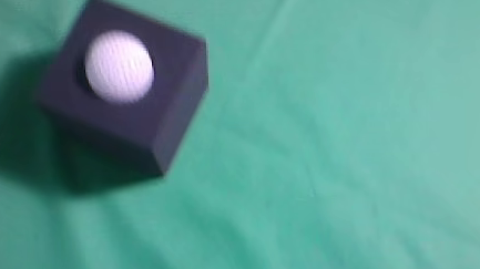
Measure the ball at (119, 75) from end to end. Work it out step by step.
Actual size ≈ 4.5 cm
Endpoints: (119, 31), (119, 103)
Apparent size = 103 − 31 = 72 px
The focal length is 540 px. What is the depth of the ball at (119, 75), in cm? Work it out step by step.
Distance = focal length × actual size / apparent size = 540 × 4.5 / 72 = 33.8 cm
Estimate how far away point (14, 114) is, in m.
0.417
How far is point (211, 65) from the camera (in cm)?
42.8
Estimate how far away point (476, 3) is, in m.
0.440
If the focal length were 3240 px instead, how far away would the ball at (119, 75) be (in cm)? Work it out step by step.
Distance = focal length × actual size / apparent size = 3240 × 4.5 / 72 = 202.5 cm
